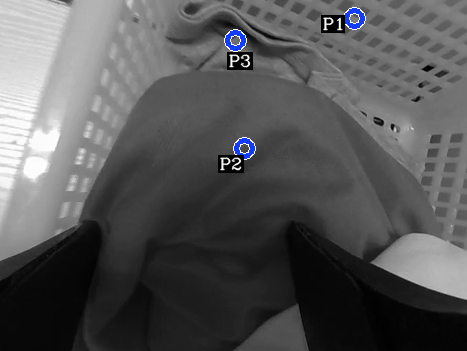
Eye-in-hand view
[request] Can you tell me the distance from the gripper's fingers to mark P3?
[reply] About 12.3 cm.
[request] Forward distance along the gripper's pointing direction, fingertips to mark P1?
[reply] About 11.6 cm.
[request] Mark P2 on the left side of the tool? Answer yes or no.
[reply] No.
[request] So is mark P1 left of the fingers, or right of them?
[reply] Right.
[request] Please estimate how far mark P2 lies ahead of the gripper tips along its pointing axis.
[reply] About 1.6 cm.
